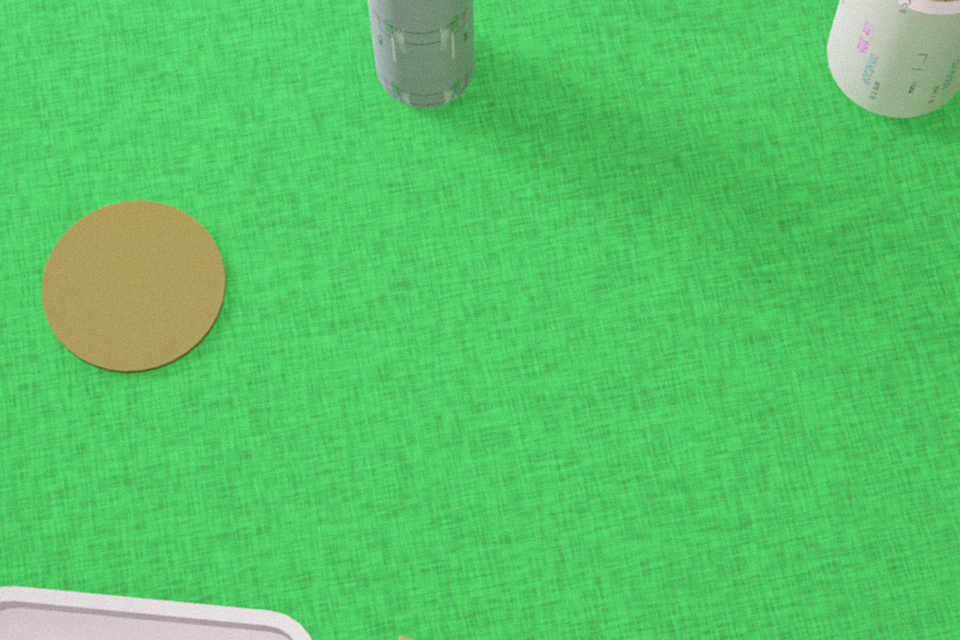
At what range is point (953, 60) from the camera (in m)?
1.079

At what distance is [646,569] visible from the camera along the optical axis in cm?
105.3

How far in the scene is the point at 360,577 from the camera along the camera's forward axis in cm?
105.3

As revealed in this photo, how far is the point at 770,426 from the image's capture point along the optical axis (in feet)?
3.539

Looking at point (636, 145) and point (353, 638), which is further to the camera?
point (636, 145)

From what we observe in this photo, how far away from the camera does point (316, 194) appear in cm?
112.6

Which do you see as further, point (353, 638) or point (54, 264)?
point (54, 264)

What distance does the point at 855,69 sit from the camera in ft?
3.637

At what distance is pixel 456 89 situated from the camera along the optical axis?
113.1cm

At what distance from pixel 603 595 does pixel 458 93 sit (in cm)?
27.9

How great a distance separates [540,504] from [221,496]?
159mm

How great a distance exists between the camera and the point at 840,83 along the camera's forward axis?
113.5 centimetres

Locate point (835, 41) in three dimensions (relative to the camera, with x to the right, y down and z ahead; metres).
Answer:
(0.186, -0.145, 1.120)

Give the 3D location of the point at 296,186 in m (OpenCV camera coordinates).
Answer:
(-0.097, -0.070, 1.128)

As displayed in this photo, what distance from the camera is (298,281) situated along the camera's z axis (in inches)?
43.67

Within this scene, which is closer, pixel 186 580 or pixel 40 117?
pixel 186 580

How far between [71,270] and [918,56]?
1.457 ft

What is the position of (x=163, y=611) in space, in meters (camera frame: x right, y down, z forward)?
(-0.152, 0.140, 1.030)

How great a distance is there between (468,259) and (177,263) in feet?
0.494

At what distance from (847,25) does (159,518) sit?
0.427 m

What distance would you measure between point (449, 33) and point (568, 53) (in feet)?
0.344
